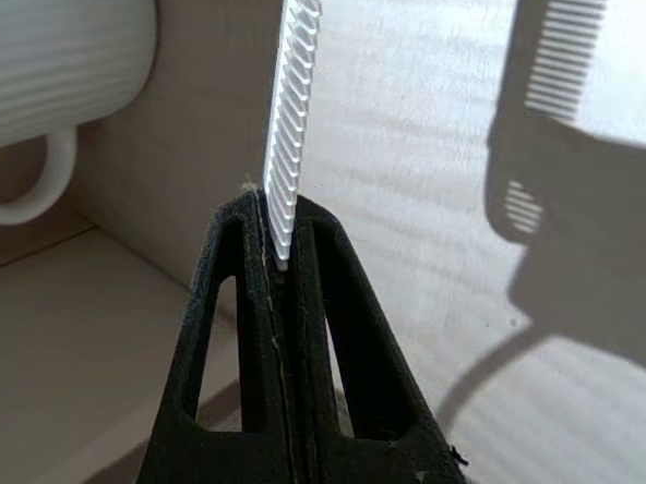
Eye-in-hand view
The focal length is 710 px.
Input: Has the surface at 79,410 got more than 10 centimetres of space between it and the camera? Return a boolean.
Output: True
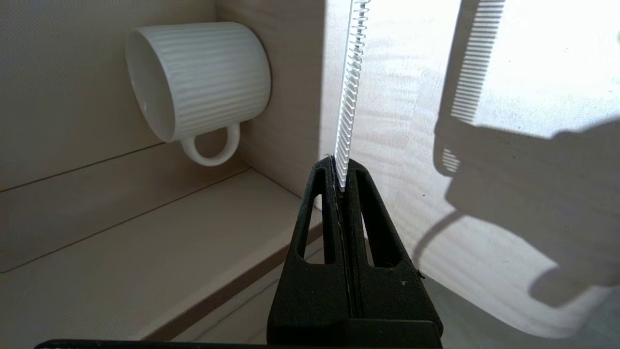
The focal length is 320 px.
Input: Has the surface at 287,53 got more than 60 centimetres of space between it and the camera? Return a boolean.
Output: False
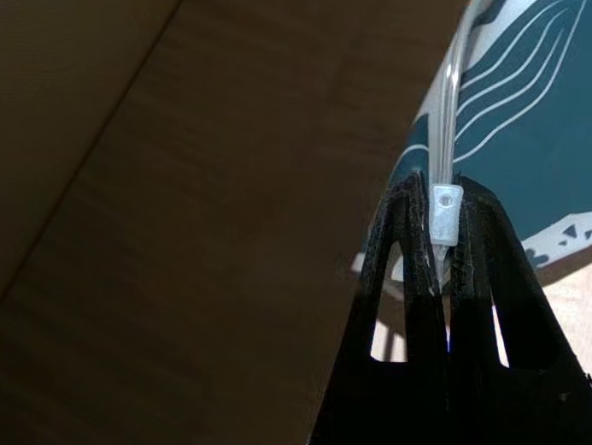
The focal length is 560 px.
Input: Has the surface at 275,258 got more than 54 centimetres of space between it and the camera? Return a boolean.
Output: False
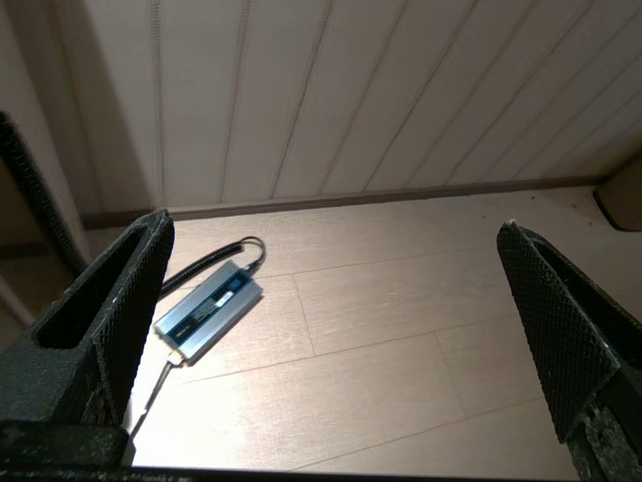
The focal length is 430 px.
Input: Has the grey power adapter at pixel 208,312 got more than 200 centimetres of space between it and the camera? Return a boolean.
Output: False
